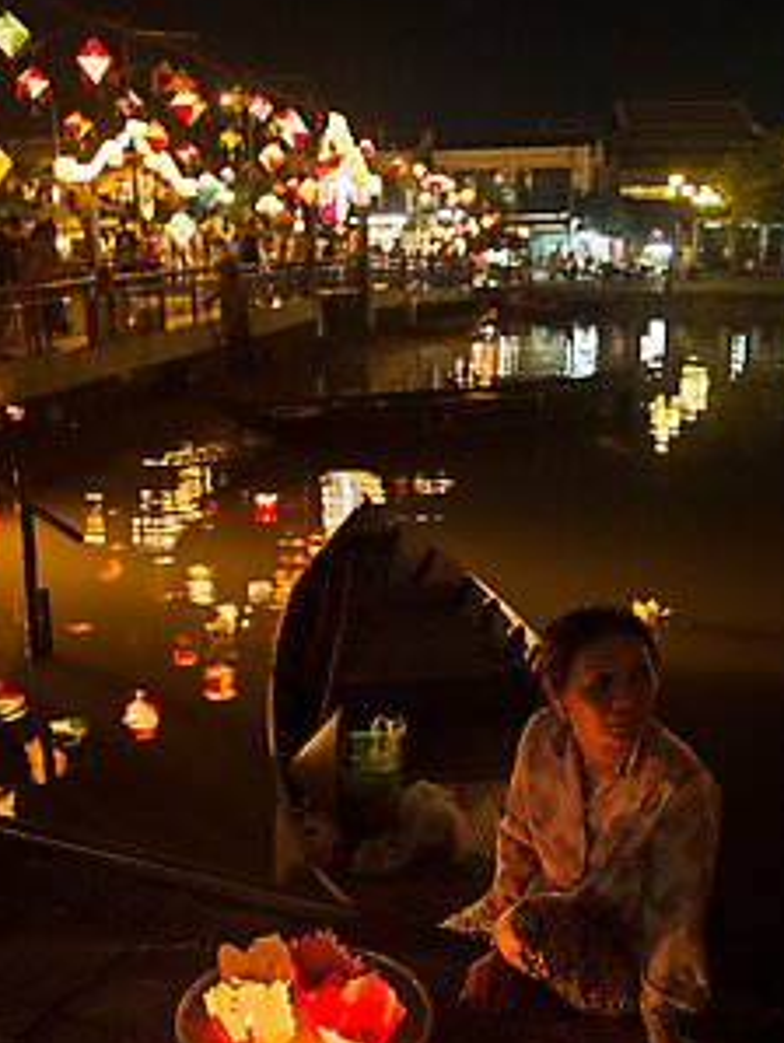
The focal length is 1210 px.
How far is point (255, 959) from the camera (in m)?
3.631
